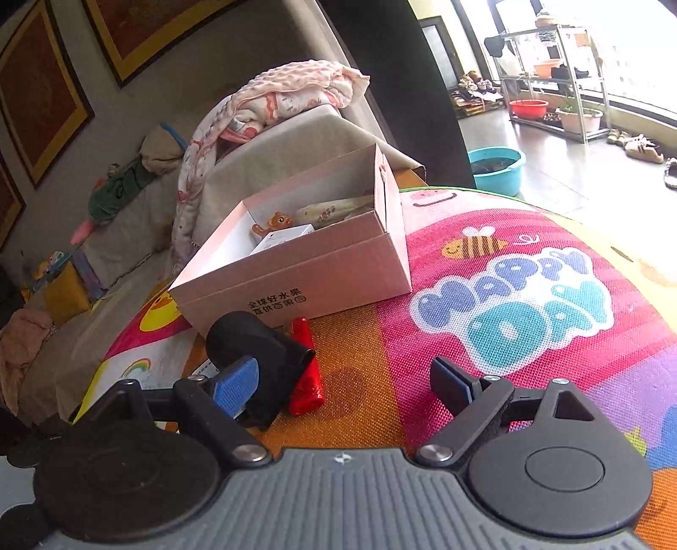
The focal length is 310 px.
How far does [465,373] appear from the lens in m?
0.107

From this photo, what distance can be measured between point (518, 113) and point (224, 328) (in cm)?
270.5

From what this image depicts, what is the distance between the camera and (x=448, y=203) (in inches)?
11.92

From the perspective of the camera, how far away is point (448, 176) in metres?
1.041

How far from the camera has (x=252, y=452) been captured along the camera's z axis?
56mm

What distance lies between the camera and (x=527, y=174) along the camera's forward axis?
1356 mm

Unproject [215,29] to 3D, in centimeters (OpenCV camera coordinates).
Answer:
(-52.6, -105.7, 89.8)

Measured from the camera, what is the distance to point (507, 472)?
0.154ft

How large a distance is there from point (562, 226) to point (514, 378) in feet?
0.572

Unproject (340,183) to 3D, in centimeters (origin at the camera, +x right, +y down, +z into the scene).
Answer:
(-0.3, -12.4, 36.9)

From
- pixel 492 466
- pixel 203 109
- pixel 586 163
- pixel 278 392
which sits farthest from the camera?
pixel 586 163

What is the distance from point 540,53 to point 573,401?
276.2 cm

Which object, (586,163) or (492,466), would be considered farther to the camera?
(586,163)

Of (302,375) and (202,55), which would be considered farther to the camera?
(202,55)

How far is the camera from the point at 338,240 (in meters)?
0.203

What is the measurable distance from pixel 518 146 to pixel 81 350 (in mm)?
2469

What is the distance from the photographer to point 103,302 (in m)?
1.004

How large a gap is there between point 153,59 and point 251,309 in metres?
1.430

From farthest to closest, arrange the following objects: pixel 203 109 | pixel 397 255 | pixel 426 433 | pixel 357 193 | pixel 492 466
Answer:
pixel 203 109 > pixel 357 193 > pixel 397 255 > pixel 426 433 > pixel 492 466

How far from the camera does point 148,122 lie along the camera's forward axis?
3.502 ft

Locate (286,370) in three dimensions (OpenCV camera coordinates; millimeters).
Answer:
(-33, 50, 181)

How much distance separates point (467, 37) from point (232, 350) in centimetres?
393.0

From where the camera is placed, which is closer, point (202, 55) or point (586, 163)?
point (202, 55)
